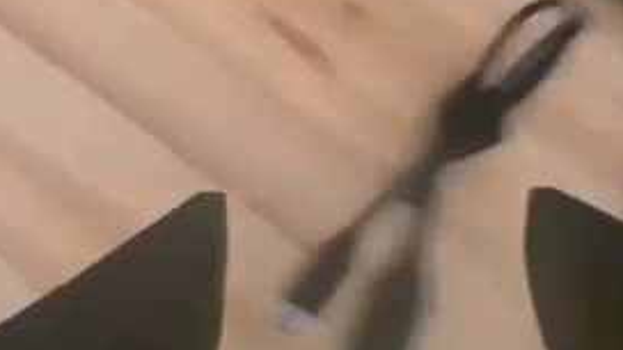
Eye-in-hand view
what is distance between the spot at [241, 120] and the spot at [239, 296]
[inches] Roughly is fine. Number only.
2
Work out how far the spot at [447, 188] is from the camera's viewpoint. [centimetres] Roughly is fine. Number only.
23
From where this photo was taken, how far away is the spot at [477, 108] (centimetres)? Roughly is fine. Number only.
23
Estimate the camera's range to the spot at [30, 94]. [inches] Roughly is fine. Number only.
8
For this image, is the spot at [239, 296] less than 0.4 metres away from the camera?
yes
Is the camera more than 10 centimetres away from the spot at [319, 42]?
yes
